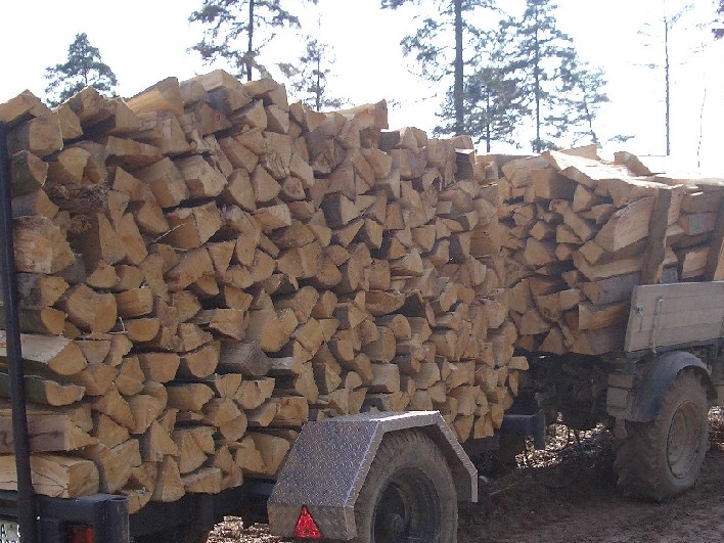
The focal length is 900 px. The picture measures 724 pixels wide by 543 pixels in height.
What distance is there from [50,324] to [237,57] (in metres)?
17.2

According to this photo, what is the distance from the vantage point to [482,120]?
86.6 ft

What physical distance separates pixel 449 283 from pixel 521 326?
1.34m

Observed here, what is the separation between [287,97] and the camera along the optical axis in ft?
17.1

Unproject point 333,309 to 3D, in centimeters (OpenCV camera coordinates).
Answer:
(-17, 23, 537)

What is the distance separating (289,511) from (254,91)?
2.28 m

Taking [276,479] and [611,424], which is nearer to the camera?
[276,479]

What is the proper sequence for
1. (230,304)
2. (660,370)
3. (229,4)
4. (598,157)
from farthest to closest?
(229,4), (598,157), (660,370), (230,304)

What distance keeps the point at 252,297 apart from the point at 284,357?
0.38m

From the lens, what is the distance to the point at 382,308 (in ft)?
18.8

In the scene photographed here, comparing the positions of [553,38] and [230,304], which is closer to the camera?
[230,304]

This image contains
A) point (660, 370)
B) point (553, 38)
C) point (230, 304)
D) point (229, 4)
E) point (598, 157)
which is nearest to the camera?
point (230, 304)

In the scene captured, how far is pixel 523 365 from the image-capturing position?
704 cm

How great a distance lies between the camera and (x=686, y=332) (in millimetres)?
7737

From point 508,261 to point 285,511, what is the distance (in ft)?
11.6

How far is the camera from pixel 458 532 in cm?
666

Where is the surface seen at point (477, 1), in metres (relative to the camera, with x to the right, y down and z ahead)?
(2.92, -6.84, 22.90)

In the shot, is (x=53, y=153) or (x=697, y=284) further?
(x=697, y=284)

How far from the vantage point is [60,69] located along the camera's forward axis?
75.1 feet

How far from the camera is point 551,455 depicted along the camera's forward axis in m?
8.94

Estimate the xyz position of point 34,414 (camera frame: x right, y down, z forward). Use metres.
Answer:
(-1.49, 0.65, 4.04)

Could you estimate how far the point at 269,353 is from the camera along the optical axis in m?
4.97

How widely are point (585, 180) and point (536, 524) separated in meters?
2.79
